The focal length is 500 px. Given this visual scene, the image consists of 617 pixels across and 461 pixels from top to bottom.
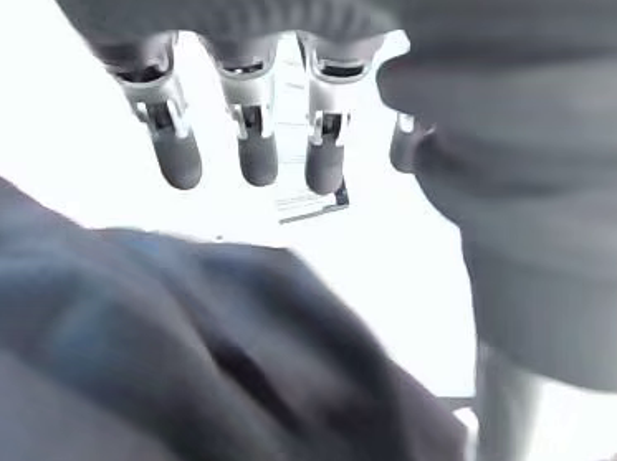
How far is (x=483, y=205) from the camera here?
80 mm

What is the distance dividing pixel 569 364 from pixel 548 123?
0.05m

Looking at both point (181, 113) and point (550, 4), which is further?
point (181, 113)

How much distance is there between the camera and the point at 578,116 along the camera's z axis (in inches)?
2.55

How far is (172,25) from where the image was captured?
0.10m

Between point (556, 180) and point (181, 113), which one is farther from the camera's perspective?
point (181, 113)

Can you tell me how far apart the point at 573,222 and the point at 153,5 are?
0.277ft

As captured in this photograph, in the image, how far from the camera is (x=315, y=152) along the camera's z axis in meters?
0.18

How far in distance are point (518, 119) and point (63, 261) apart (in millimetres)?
118

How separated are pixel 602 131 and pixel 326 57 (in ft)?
0.31

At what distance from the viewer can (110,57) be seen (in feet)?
0.41

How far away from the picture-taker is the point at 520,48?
0.07 m

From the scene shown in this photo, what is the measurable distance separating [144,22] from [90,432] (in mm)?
92

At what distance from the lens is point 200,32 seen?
0.11 metres

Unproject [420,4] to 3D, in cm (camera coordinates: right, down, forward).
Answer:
(1.5, -3.1, 6.9)

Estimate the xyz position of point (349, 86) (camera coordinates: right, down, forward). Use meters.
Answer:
(0.012, -0.044, 0.153)

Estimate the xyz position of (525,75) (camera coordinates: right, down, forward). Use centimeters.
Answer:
(2.7, -2.0, 6.5)

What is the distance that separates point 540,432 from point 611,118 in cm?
6.9

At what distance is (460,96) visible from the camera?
0.07 m

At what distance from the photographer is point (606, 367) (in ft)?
0.30
